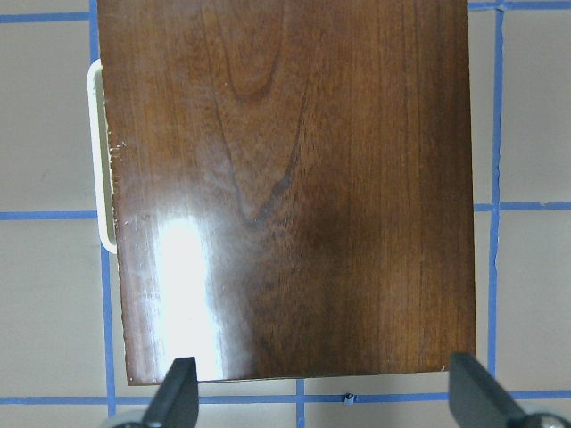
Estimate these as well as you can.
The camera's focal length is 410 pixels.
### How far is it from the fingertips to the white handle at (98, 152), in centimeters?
31.5

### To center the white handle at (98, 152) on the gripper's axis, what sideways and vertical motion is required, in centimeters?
left 19.0 / up 9.1

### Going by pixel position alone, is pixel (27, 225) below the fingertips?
no

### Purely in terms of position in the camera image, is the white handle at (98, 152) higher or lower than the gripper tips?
higher

